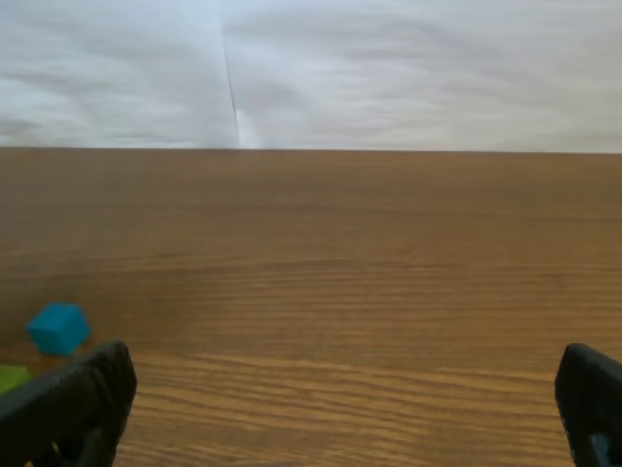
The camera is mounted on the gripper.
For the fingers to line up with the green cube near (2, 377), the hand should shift nine inches left.
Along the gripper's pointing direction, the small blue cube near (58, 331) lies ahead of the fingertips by seven inches.
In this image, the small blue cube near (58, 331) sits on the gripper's left.
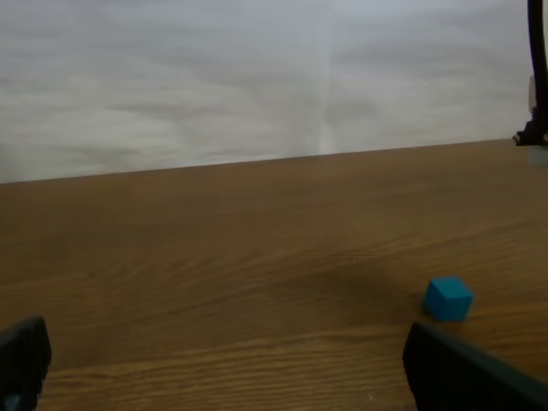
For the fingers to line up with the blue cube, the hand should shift seven inches right.
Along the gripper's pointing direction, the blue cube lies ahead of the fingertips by seven inches.
